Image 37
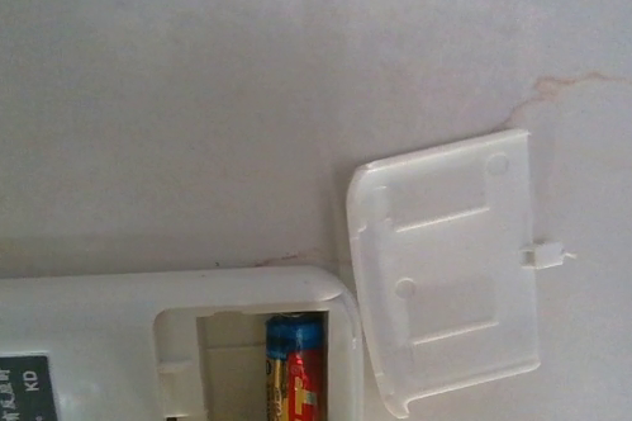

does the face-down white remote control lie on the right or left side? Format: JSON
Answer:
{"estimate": "left"}
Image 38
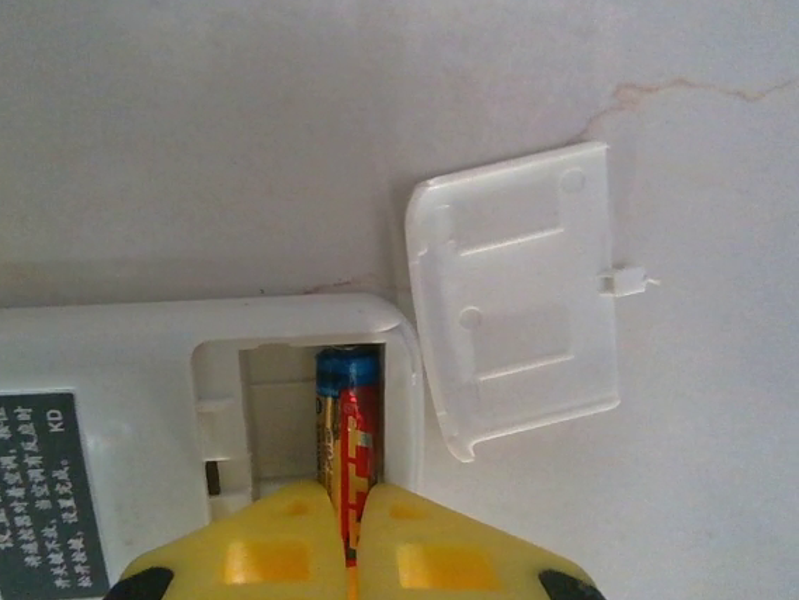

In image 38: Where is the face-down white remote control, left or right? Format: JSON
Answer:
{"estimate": "left"}
